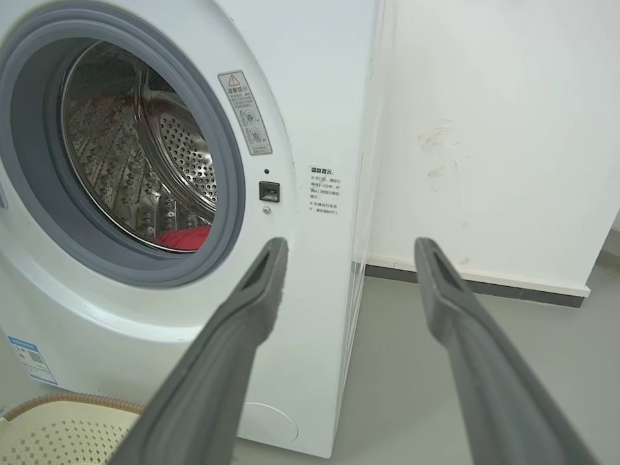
depth to pixel column 133, row 356: 0.534 m
Distance (pixel column 296, row 366, pixel column 142, row 363): 0.264 m
relative depth pixel column 142, row 363 wrt pixel column 310, row 387: 0.073 m
farther target (pixel column 32, row 130, pixel column 591, row 39): pixel column 591, row 39
camera-to-pixel column 196, row 104 distance: 0.336 m
